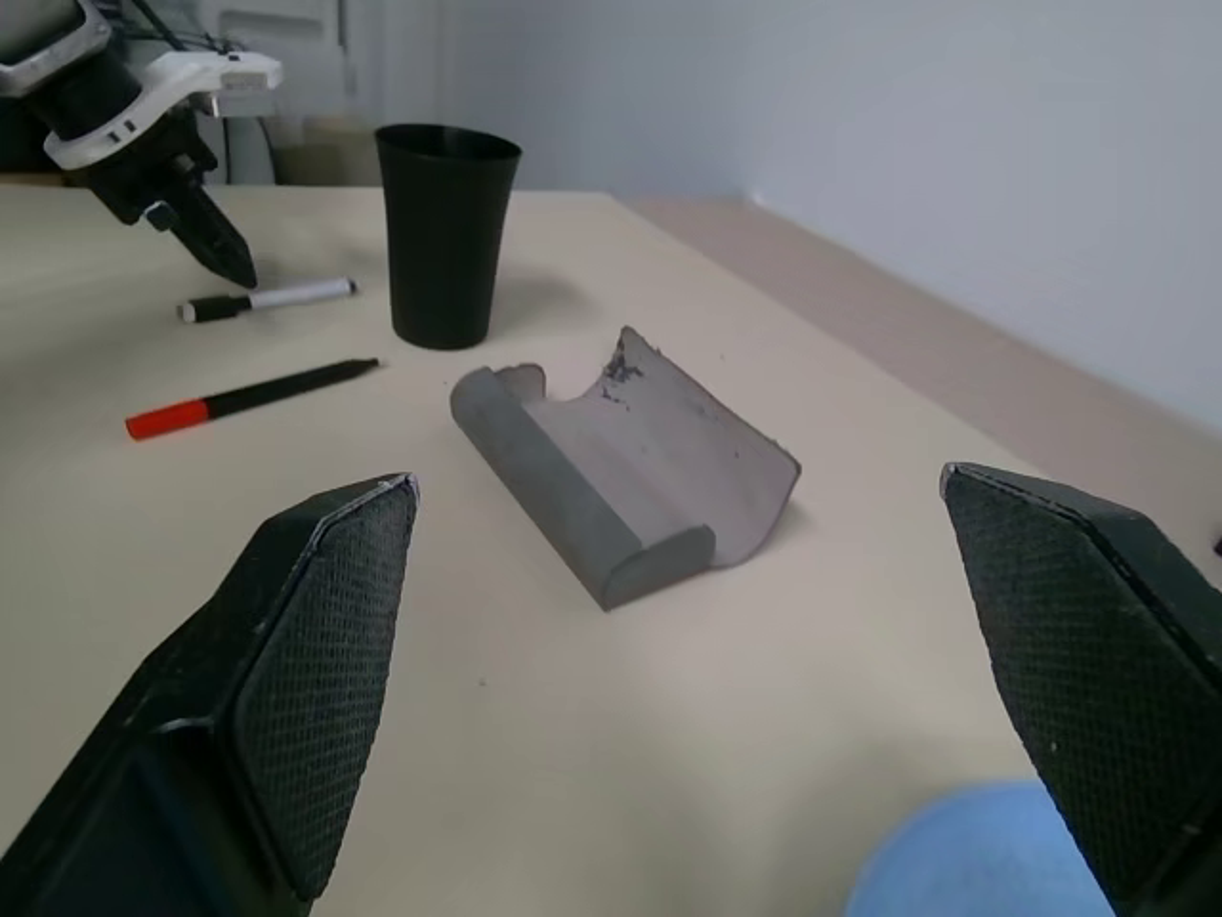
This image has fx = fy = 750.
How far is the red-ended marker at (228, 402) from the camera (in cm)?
37.5
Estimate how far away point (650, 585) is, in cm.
30.8
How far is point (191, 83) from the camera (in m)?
0.38
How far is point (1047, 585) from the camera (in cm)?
7.6
